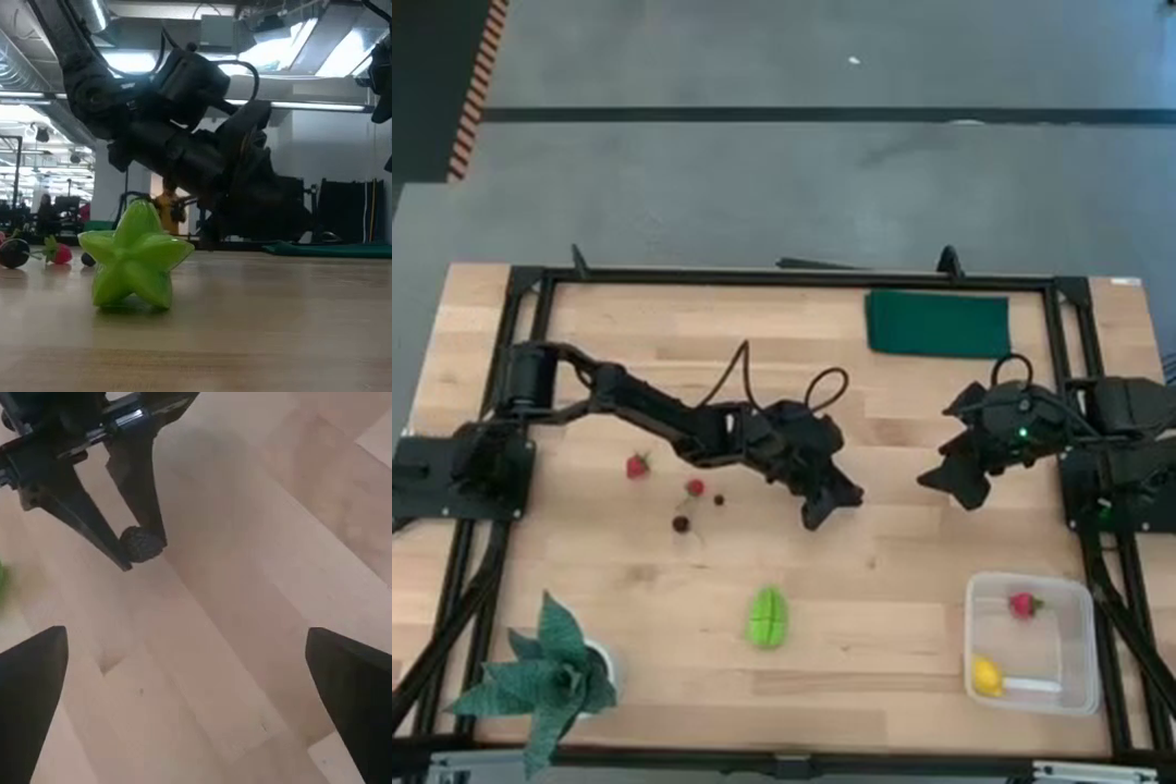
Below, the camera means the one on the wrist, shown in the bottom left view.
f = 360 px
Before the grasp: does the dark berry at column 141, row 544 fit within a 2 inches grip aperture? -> Yes
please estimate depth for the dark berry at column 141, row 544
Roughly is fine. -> 9 inches
